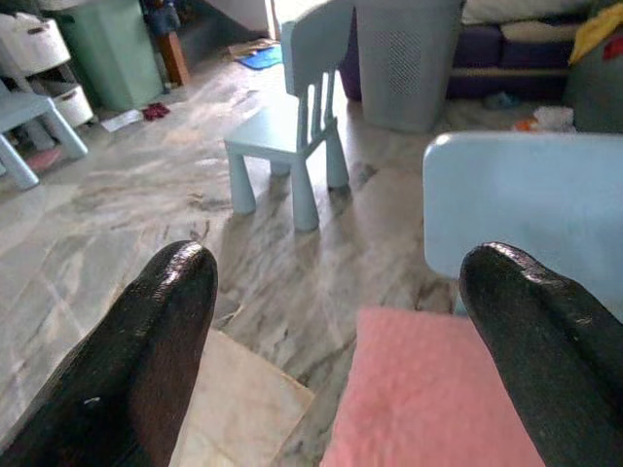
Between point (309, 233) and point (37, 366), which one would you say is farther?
point (309, 233)

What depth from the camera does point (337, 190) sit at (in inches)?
57.59

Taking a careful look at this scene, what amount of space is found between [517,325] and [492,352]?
1.6 cm

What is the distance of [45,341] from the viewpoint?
1080mm

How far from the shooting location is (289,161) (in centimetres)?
117.2

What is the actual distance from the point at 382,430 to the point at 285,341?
0.605m

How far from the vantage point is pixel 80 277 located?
1.252 metres

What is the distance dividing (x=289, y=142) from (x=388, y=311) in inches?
30.08

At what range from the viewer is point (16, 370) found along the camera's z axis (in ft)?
3.347

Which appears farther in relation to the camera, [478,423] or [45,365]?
[45,365]

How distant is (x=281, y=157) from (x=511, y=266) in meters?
1.117

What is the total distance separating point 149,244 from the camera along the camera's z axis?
1.336 meters

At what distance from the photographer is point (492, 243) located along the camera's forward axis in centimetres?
10.3

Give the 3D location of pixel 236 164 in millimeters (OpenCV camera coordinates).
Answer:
(-261, -219, 1288)

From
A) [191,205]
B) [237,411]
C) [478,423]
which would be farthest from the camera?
[191,205]

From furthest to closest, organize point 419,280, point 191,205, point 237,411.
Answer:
point 191,205, point 419,280, point 237,411

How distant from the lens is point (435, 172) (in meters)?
0.459

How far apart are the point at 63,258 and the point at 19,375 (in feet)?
1.429

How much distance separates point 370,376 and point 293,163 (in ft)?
2.657

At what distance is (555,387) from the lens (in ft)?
0.222

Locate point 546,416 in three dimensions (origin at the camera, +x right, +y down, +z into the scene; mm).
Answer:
(41, 33, 71)

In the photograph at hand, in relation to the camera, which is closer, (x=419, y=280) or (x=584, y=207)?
(x=584, y=207)

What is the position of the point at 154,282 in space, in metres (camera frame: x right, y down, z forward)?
(-0.032, 0.010, 0.079)
